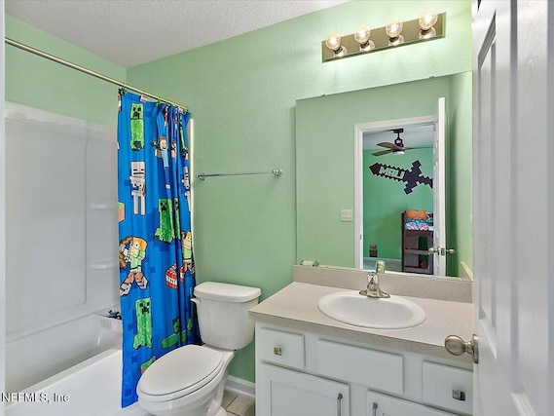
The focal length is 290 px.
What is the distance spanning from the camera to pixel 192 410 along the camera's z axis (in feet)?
4.72

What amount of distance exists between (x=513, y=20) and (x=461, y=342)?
72cm

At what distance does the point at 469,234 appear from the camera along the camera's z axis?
138cm

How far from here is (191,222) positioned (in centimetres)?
220

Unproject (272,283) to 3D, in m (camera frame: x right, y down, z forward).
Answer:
(-0.03, 0.51, 1.96)

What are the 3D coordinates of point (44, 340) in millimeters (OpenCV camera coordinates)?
(-1507, 857, 1860)

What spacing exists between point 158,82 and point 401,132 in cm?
193

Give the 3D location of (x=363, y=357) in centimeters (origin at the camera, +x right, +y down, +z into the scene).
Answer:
(34, 59, 115)

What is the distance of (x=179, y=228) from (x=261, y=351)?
1031 millimetres

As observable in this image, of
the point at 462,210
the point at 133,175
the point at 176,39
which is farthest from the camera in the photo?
the point at 176,39

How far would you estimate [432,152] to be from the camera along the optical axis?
1.55 meters

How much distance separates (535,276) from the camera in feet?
1.25

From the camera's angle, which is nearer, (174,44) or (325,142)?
(325,142)

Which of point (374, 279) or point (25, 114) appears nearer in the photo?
point (374, 279)

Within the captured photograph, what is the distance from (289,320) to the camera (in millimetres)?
1258

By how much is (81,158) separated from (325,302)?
1971mm

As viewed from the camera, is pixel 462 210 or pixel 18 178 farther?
pixel 18 178

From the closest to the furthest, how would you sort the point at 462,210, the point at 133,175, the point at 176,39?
1. the point at 462,210
2. the point at 133,175
3. the point at 176,39

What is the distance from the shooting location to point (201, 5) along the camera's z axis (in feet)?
5.74

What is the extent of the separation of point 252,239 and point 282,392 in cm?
97

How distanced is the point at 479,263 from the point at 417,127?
3.43 ft

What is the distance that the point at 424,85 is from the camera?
1.55 meters

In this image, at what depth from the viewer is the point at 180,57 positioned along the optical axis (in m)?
2.27
